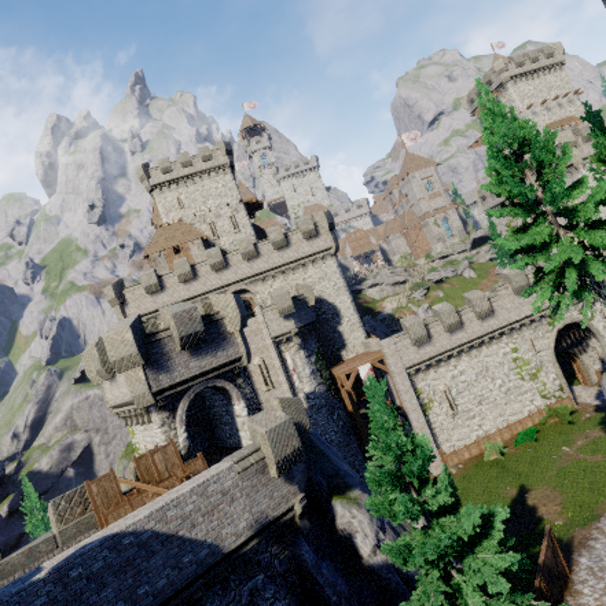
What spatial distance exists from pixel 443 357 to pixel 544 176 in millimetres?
20789

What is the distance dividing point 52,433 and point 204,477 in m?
74.4

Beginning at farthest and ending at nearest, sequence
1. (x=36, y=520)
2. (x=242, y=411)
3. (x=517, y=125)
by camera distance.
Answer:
(x=36, y=520)
(x=242, y=411)
(x=517, y=125)

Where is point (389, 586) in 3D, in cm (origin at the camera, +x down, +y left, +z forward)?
(1095, -342, 1848)

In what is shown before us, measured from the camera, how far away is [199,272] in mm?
40247

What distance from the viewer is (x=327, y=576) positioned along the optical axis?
58.8 feet

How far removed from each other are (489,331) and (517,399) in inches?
234

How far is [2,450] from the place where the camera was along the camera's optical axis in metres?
78.3

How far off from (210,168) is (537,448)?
44.4 metres

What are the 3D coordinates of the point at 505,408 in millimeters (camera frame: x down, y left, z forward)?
(8410, -16512, 36629)

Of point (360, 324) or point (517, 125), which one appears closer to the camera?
point (517, 125)

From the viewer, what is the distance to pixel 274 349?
119 feet

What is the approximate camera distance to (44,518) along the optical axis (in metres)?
49.9

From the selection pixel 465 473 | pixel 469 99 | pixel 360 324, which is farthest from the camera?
pixel 469 99

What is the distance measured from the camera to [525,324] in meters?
37.2

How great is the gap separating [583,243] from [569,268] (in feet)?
6.47

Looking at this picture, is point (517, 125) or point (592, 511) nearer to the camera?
point (517, 125)

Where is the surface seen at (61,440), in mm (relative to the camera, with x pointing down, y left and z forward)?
(21471, 38685, 74244)

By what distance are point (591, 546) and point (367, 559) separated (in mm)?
10777

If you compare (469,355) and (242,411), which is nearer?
(242,411)

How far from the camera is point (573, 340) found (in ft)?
126

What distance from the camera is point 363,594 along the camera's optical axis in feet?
60.1

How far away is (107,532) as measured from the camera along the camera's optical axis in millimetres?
14601
